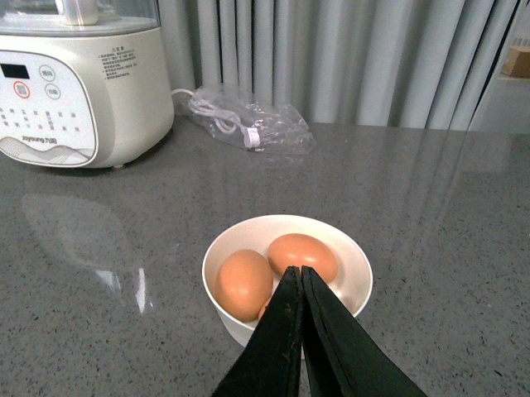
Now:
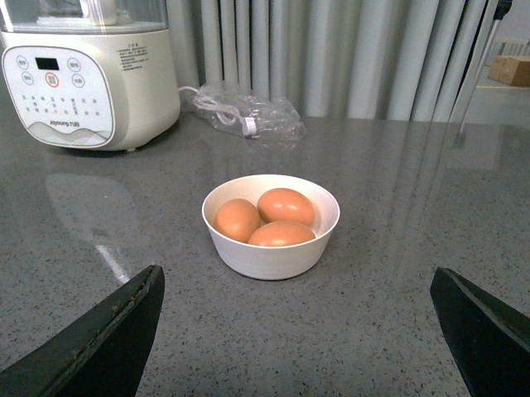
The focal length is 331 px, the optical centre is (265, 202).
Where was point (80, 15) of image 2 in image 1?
[55, 11]
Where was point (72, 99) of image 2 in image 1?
[47, 112]
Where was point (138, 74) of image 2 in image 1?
[124, 83]
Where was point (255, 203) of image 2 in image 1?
[265, 253]
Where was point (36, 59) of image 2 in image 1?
[2, 65]
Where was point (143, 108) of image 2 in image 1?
[131, 121]
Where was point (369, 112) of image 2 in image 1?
[382, 118]
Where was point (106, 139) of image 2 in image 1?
[88, 158]
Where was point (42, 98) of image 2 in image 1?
[11, 111]
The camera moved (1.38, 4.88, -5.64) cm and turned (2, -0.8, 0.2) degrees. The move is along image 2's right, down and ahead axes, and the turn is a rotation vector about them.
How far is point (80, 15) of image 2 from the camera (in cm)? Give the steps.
In image 1: (55, 11)
Lens distortion: small
Corrected for the turn = (55, 11) rotated by (-2, 0.8, -0.2) degrees = (65, 28)
Shift in x = 65 - 80 = -15 px
Pixels from centre = 65 - 265 = -200 px
Depth = (focal length · move right - pixels from centre · move ahead) / shift = (331 · 1.38 - (-200) · (-5.64)) / (-15) = (456.78 - 1128) / (-15) = -671.22 / (-15) = 44.7 cm
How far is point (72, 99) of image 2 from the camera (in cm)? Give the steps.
In image 1: (47, 112)
Lens distortion: small
Corrected for the turn = (47, 112) rotated by (-2, 0.8, -0.2) degrees = (55, 126)
Shift in y = 126 - 99 = 27 px
Pixels from centre = 126 - 202 = -76 px
Depth = (focal length · move down - pixels from centre · move ahead) / shift = (331 · 4.88 - (-76) · (-5.64)) / 27 = (1615.28 - 428.64) / 27 = 1186.64 / 27 = 43.9 cm
